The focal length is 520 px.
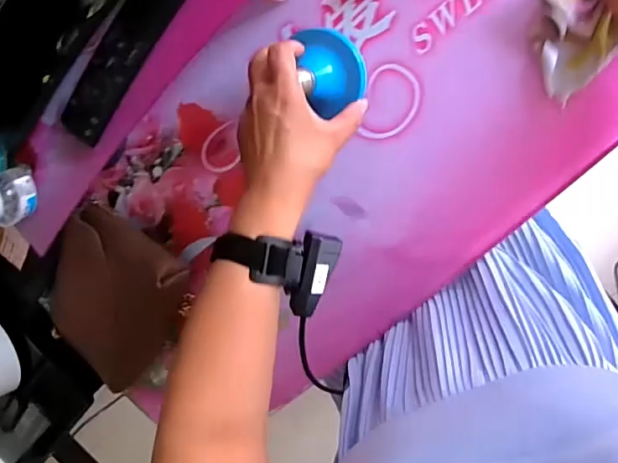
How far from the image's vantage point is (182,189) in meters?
0.580

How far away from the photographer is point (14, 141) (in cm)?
38.6

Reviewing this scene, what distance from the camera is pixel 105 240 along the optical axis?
0.578m

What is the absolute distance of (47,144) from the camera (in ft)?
1.253

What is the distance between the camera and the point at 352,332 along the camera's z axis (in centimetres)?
57.4

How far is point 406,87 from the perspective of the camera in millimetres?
490

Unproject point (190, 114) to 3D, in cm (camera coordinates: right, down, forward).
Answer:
(-13.3, -13.0, 55.1)

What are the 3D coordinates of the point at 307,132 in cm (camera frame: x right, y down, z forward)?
(-0.2, -7.8, 40.0)

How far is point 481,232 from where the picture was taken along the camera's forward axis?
51.3 centimetres

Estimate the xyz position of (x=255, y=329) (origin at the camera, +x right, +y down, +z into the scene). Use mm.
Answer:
(-41, 73, 379)

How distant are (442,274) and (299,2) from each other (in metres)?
0.322

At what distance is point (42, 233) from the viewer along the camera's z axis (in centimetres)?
40.8

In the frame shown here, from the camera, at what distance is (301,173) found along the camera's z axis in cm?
39.9
